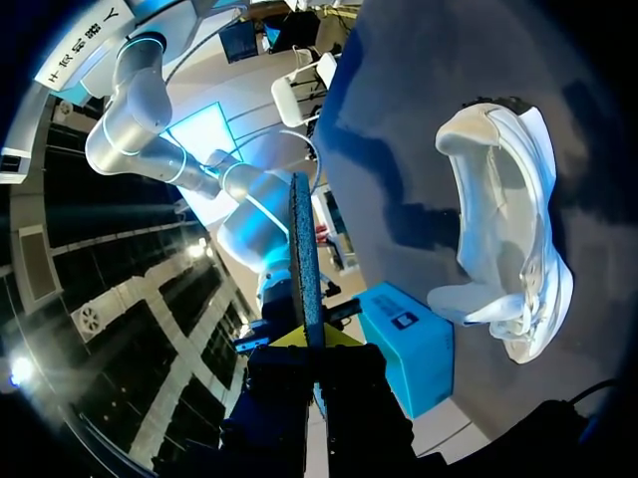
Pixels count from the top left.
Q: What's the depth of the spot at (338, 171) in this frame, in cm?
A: About 74.8cm.
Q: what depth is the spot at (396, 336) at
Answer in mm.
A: About 420mm.
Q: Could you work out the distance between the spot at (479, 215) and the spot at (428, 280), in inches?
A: About 12.0in.
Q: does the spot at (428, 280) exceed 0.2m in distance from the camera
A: Yes.
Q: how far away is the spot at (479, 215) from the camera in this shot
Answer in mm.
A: About 158mm.
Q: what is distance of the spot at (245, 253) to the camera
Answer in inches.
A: About 13.6in.
